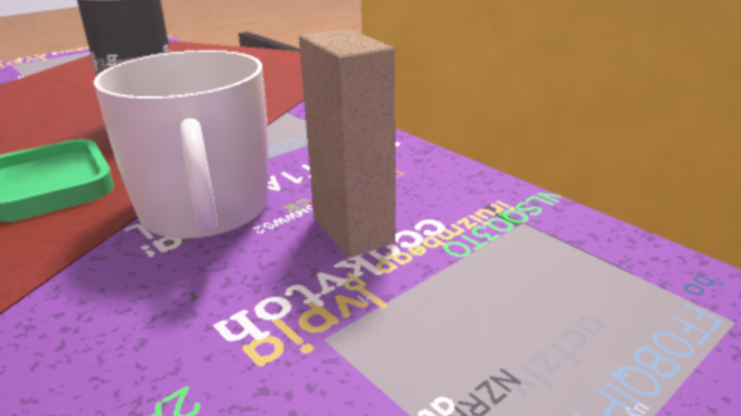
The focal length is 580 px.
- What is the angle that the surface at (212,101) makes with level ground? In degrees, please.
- 90 deg
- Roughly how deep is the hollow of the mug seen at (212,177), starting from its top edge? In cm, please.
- 8.2 centimetres
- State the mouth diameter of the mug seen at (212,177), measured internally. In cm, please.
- 8.7 centimetres
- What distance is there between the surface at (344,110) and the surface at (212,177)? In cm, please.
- 9.1 centimetres
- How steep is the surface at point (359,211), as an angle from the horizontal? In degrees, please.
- 90 deg
